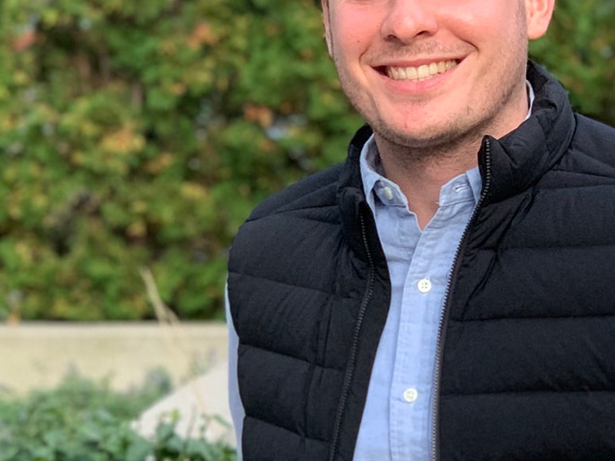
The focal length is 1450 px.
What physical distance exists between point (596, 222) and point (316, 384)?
17.3 inches

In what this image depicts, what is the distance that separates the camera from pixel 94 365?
7.46 meters

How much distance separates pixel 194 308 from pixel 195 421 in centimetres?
336

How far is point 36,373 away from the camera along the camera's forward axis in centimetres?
756

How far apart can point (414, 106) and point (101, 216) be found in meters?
6.32

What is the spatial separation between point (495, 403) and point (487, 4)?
1.62ft

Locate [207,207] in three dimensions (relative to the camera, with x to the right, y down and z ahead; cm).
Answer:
(-51, -12, 764)

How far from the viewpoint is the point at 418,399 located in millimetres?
1765

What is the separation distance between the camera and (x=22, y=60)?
7.71 metres

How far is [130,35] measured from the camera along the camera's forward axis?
7.74 metres

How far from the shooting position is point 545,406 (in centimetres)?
168

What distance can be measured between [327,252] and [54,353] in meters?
5.76

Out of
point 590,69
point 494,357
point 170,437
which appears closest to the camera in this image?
point 494,357

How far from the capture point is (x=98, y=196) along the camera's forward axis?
775 centimetres

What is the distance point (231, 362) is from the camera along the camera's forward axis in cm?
220

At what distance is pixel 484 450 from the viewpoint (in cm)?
170

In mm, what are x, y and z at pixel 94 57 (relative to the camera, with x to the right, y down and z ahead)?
(-1137, -933, 7960)

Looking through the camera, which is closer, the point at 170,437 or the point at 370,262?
the point at 370,262

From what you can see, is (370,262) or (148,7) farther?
(148,7)

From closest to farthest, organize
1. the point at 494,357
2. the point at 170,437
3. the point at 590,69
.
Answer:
the point at 494,357
the point at 170,437
the point at 590,69

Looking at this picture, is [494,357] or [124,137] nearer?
[494,357]

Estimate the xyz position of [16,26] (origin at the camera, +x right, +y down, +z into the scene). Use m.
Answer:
(-1.49, -1.06, 7.69)

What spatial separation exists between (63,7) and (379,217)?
5.96 m
